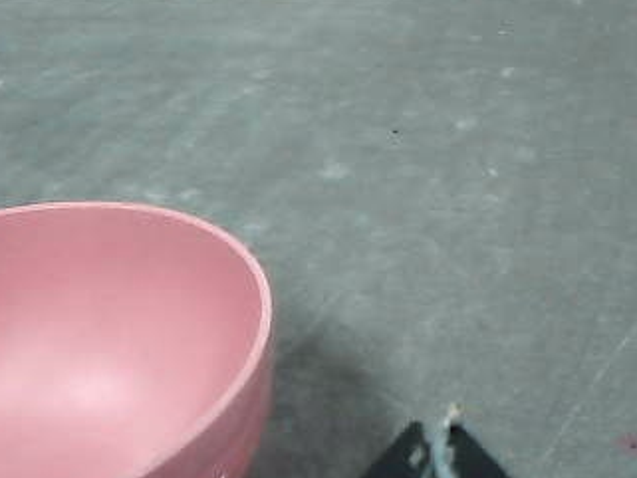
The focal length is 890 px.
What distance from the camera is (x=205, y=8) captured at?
765 mm

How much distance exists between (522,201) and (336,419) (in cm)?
16.9

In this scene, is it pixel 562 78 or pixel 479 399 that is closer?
pixel 479 399

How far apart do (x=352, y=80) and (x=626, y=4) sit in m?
0.235

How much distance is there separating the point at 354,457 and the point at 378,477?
7.78 inches

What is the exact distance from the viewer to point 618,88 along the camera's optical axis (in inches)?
21.06

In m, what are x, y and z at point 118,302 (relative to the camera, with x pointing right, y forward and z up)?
(-0.068, 0.318, -0.022)

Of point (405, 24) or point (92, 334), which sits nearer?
point (92, 334)

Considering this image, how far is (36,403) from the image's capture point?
0.317 m

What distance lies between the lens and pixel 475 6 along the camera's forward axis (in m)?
0.702

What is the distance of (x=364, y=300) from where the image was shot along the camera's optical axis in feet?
1.236

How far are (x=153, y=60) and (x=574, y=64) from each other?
296 mm

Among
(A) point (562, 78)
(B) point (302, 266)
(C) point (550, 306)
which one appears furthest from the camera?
(A) point (562, 78)

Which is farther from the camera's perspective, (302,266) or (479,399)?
(302,266)

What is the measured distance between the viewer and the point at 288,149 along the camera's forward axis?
513 mm

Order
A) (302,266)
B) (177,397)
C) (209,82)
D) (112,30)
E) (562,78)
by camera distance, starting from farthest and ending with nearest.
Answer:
(112,30) → (209,82) → (562,78) → (302,266) → (177,397)

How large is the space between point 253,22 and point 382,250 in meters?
0.367

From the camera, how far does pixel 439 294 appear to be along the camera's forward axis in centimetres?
37.2

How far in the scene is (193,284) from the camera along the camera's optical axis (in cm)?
29.9

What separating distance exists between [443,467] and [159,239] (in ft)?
0.680

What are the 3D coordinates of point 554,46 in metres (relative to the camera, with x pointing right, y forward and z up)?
(0.163, 0.608, 0.134)

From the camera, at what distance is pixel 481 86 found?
1.845ft

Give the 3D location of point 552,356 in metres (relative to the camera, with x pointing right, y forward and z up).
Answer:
(0.088, 0.329, -0.044)
